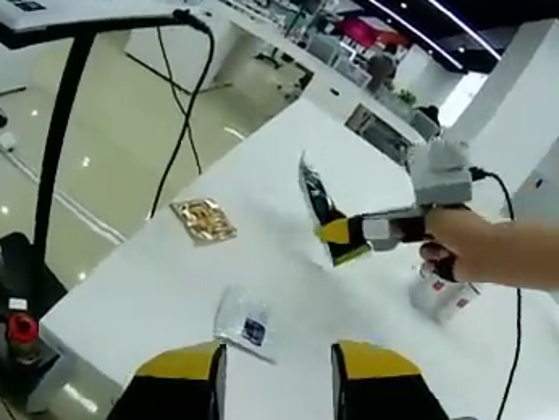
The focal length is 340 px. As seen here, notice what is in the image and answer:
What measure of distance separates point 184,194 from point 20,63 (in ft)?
5.739

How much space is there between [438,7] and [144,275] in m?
5.398

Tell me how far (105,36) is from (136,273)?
3.403m

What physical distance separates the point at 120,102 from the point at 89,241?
123.9 cm

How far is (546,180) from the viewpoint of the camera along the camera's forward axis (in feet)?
9.343

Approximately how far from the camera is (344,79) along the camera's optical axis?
3.120 metres

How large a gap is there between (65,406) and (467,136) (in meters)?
3.264

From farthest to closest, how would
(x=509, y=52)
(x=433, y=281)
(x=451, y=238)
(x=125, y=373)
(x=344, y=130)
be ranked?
(x=509, y=52), (x=344, y=130), (x=433, y=281), (x=451, y=238), (x=125, y=373)

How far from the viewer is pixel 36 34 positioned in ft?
0.474

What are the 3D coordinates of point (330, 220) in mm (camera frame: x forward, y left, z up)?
(407, -61, -13)

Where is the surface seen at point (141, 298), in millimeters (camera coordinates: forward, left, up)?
(253, 110, -72)

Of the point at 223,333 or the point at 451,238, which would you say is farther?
the point at 451,238

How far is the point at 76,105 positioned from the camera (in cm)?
168.8

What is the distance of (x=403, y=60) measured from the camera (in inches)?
213.73

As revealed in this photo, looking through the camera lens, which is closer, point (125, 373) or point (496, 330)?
point (125, 373)

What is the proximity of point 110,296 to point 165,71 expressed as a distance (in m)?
2.833

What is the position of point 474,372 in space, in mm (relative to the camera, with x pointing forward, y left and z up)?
(427, -302, -258)

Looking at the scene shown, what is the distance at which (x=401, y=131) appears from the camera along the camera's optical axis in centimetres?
263.2

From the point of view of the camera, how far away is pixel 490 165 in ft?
8.490

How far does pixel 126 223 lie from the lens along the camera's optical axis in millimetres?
1320

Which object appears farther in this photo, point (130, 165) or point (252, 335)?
point (130, 165)

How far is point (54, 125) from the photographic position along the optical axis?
51.4 cm

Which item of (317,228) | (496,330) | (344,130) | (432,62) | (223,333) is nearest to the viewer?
(223,333)
